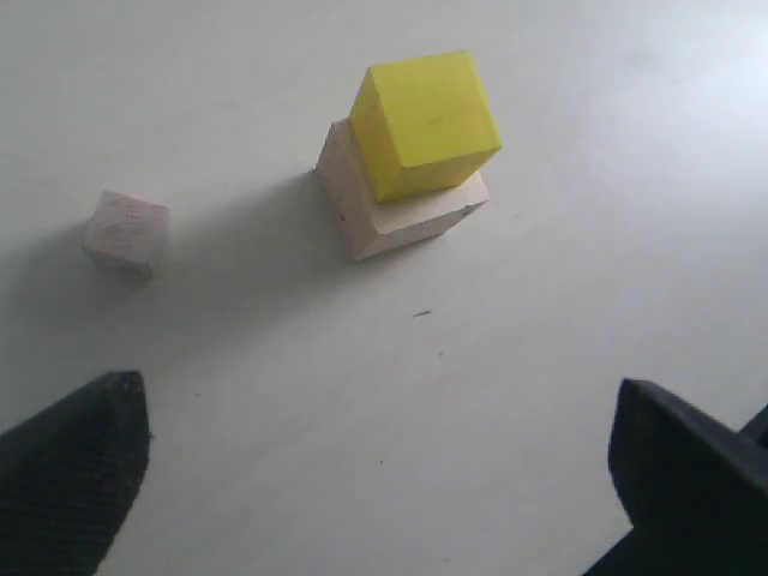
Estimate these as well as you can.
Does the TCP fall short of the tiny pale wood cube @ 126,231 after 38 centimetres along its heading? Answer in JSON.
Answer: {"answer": false}
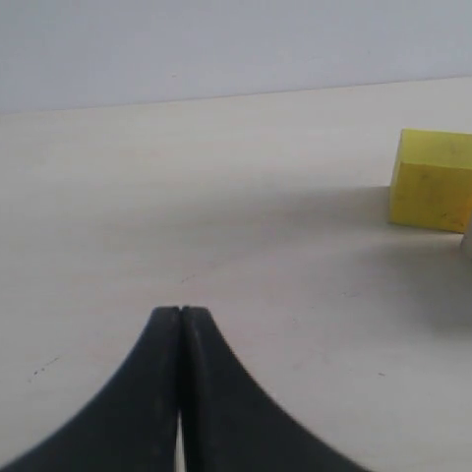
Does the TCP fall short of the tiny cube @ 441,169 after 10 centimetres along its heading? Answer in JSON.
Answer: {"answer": true}
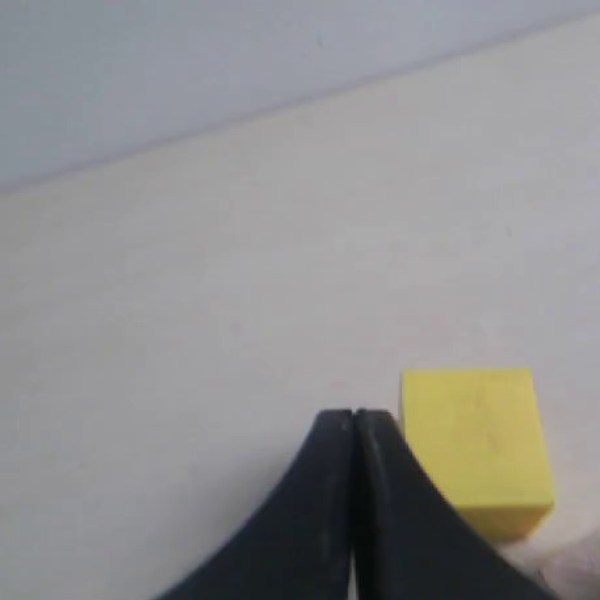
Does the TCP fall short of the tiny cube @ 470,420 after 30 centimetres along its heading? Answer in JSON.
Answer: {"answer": false}
